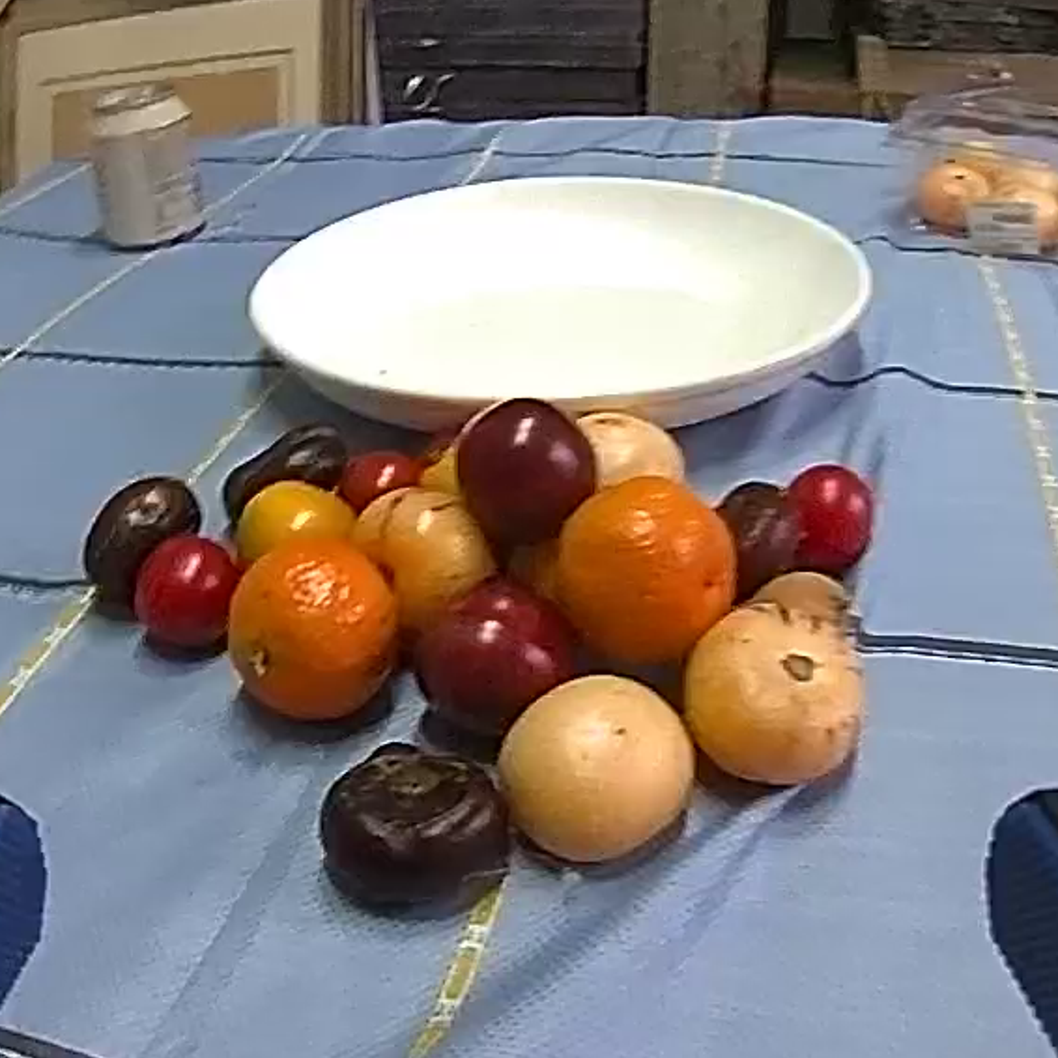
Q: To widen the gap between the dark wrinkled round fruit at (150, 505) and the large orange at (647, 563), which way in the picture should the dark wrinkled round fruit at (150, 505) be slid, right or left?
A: Left.
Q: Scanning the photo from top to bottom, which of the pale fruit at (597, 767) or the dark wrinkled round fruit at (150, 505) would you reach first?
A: The dark wrinkled round fruit.
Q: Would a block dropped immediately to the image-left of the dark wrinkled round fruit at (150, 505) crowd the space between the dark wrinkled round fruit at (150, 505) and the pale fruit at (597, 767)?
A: No.
